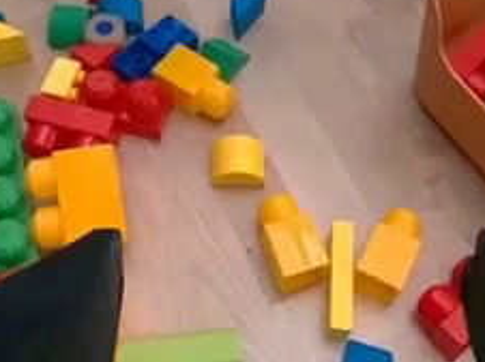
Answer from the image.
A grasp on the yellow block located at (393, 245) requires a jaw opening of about 3.2 centimetres.
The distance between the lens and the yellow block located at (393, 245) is 44.3 centimetres.
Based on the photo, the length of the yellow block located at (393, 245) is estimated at 6.2 centimetres.
